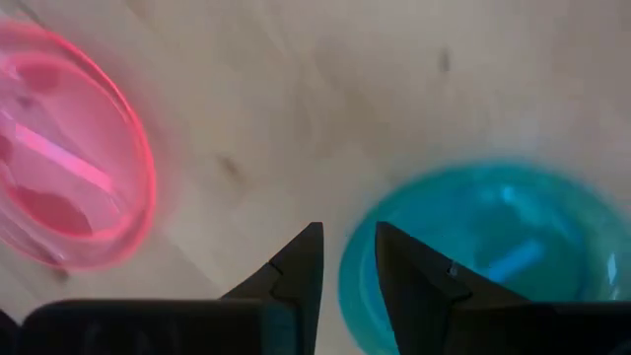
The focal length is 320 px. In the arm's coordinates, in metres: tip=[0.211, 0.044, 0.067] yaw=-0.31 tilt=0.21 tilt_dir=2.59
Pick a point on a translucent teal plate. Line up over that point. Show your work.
Translucent teal plate: pixel (507, 217)
Spot straight below the gripper: (363, 171)
Offset right in the image ≈ 0.080 m
Offset up in the image ≈ -0.022 m
Image right, in the arm's axes = (cos(yaw), sin(yaw)) = (cos(-0.31), sin(-0.31)) = (0.952, -0.305)
Image up, in the arm's axes = (-sin(yaw), cos(yaw)) = (0.305, 0.952)
Move = offset right × image right + offset up × image up = 0.080 × (0.952, -0.305) + (-0.022) × (0.305, 0.952) = (0.069, -0.045) m
New position = tip + move = (0.211, 0.044) + (0.069, -0.045) = (0.280, -0.001) m
Length of the move = √(0.069² + (-0.045)²) = 0.082 m
Lined up before moving (within 0.02 m)? 0.082 ≥ 0.02, so no
